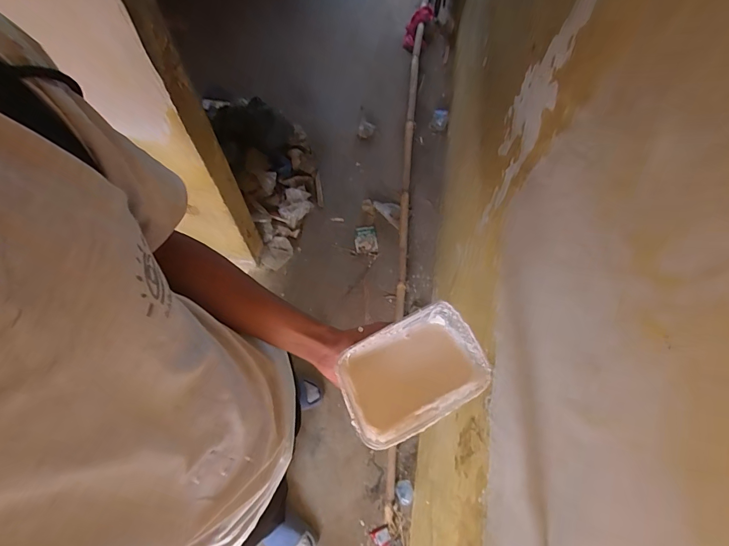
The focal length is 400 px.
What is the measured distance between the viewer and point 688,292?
33.5 centimetres

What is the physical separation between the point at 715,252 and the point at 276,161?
152.1cm

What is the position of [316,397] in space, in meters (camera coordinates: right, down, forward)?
(-0.172, 0.449, 1.424)

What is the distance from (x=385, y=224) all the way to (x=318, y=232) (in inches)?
11.22

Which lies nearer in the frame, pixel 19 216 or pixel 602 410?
pixel 19 216

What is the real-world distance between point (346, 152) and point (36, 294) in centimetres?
177.8

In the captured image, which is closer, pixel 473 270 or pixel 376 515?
pixel 473 270

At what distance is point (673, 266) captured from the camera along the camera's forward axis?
35.7 centimetres

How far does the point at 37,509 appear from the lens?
19.8 centimetres

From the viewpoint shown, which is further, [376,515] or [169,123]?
[376,515]

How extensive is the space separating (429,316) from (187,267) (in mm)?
302

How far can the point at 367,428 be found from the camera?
1.487 ft

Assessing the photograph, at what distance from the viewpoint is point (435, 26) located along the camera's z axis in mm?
1869

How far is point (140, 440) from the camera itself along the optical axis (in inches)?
10.72

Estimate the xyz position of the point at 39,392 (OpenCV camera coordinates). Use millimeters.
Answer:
(-161, 59, 196)

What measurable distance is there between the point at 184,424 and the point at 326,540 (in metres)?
1.207

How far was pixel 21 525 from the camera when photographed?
190 millimetres

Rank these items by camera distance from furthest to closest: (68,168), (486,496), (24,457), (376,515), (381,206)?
(381,206) → (376,515) → (486,496) → (68,168) → (24,457)

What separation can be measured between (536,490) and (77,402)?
552 mm

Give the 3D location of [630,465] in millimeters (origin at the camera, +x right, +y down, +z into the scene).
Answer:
(248, 180, 370)

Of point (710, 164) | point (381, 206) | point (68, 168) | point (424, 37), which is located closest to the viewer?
point (68, 168)

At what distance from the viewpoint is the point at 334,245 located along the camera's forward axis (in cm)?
166.9

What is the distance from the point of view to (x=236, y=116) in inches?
60.37
